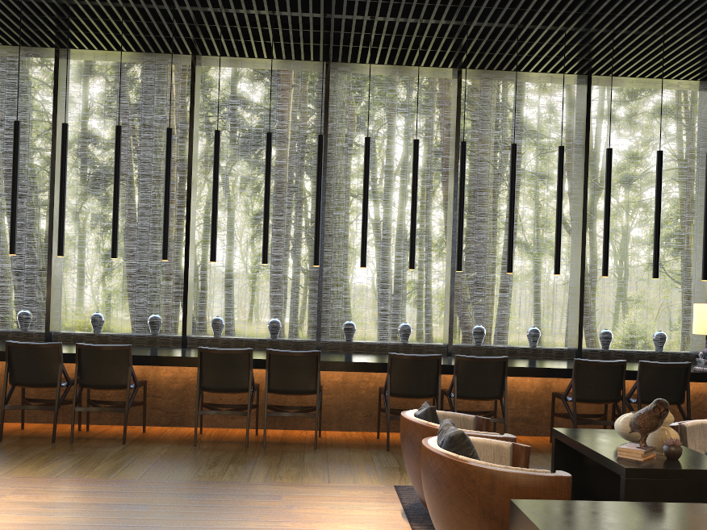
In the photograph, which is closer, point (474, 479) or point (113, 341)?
point (474, 479)

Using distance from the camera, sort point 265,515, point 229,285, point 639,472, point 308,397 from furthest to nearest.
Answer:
point 229,285 → point 308,397 → point 265,515 → point 639,472

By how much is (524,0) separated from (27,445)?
562 centimetres

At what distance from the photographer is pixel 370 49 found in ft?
25.3

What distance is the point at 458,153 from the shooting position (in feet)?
26.9

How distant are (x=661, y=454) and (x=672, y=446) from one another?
12 cm

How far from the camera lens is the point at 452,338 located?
809cm

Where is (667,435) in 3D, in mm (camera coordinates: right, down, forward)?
(1596, 865, 3590)

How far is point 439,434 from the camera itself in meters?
3.38

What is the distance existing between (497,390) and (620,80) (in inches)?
172

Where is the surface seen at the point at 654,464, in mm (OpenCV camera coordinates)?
(1447, 960, 3398)

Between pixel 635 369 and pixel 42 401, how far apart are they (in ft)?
18.0

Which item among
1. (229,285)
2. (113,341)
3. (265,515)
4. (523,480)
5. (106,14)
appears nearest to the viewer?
(523,480)

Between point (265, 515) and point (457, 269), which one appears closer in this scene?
point (265, 515)

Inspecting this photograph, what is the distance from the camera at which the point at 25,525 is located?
3.73 metres

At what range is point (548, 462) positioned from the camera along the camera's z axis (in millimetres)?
5725

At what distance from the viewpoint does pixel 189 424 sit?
671cm

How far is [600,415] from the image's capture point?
21.5 feet

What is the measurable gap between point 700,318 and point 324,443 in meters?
3.18

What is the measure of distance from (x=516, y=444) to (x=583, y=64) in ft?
18.4

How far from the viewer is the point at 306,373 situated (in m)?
6.05

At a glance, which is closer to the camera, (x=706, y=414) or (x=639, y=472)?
(x=639, y=472)

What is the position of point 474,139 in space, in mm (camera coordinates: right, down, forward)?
(3588, -3705, 21467)
